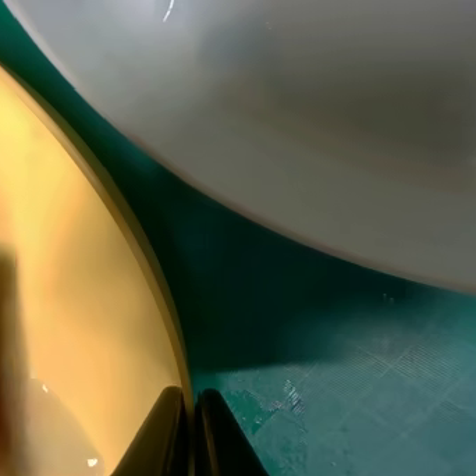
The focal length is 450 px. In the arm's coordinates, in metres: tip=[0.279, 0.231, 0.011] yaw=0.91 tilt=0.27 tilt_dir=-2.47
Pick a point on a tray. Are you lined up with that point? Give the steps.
Tray: pixel (402, 390)
Going straight down, the gripper lands at: (206, 371)
Error right in the picture ≈ 0.045 m
Error up in the picture ≈ 0.003 m
Picture right, in the arm's axes = (cos(yaw), sin(yaw)) = (cos(0.91), sin(0.91)) = (0.614, 0.790)
Picture up, in the arm's axes = (-sin(yaw), cos(yaw)) = (-0.790, 0.614)
Move = error right × picture right + error up × picture up = 0.045 × (0.614, 0.790) + 0.003 × (-0.790, 0.614) = (0.025, 0.037) m
Target = tip + move = (0.279, 0.231) + (0.025, 0.037) = (0.304, 0.268) m
Distance to move = √(0.025² + 0.037²) = 0.045 m
Lined up (within 0.02 m)? 0.045 ≥ 0.02, so no
